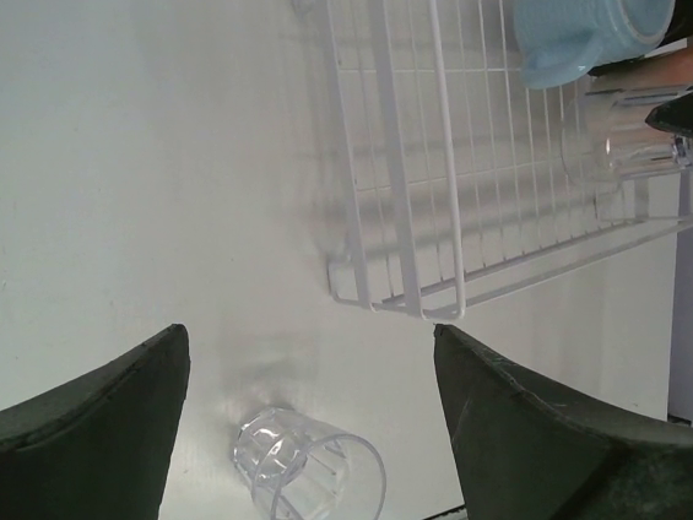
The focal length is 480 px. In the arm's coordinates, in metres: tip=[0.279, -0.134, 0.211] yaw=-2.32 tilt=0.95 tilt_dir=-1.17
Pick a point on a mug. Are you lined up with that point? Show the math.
Mug: at (574, 26)
Going straight down, the gripper lands at: (166, 296)
Error right in the picture ≈ 0.291 m
Error up in the picture ≈ 0.205 m
Picture right, in the arm's axes = (cos(yaw), sin(yaw)) = (cos(-2.32), sin(-2.32)) = (-0.681, -0.732)
Picture up, in the arm's axes = (-sin(yaw), cos(yaw)) = (0.732, -0.681)
Move = error right · picture right + error up · picture up = 0.291 · (-0.681, -0.732) + 0.205 · (0.732, -0.681) = (-0.048, -0.353) m
Goal = tip + move = (0.279, -0.134) + (-0.048, -0.353) = (0.231, -0.487) m
Length of the move = √((-0.048)² + (-0.353)²) = 0.356 m
Lined up (within 0.02 m)? 0.356 ≥ 0.02, so no
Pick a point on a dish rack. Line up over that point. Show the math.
Dish rack: at (483, 218)
Going straight down, the gripper lands at: (166, 296)
Error right in the picture ≈ 0.307 m
Error up in the picture ≈ 0.063 m
Picture right, in the arm's axes = (cos(yaw), sin(yaw)) = (cos(-2.32), sin(-2.32)) = (-0.681, -0.732)
Picture up, in the arm's axes = (-sin(yaw), cos(yaw)) = (0.732, -0.681)
Move = error right · picture right + error up · picture up = 0.307 · (-0.681, -0.732) + 0.063 · (0.732, -0.681) = (-0.163, -0.268) m
Goal = tip + move = (0.279, -0.134) + (-0.163, -0.268) = (0.116, -0.402) m
Length of the move = √((-0.163)² + (-0.268)²) = 0.314 m
Already lined up (within 0.02 m)? 0.314 ≥ 0.02, so no
